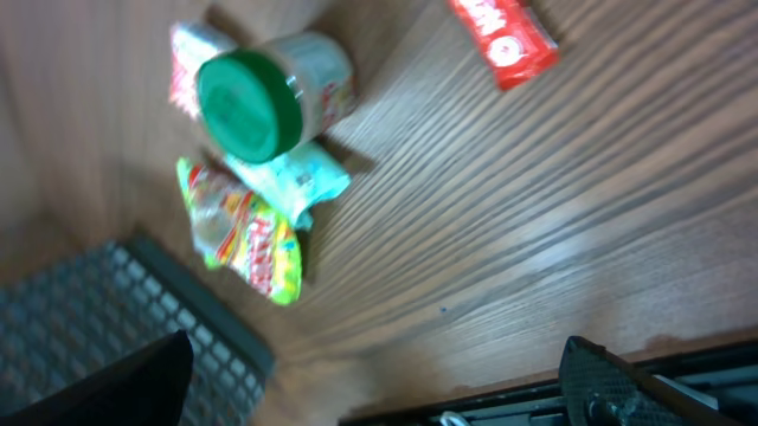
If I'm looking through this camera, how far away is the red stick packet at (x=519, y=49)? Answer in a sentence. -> The red stick packet at (x=519, y=49) lies at roughly 0.195 m from the camera.
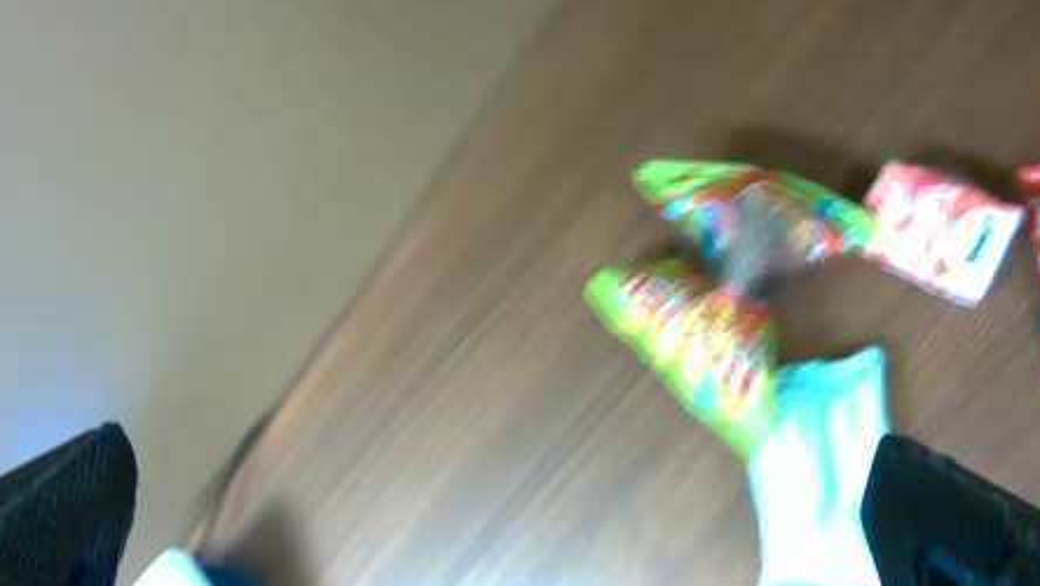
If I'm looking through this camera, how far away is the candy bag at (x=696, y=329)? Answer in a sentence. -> The candy bag at (x=696, y=329) lies at roughly 0.450 m from the camera.
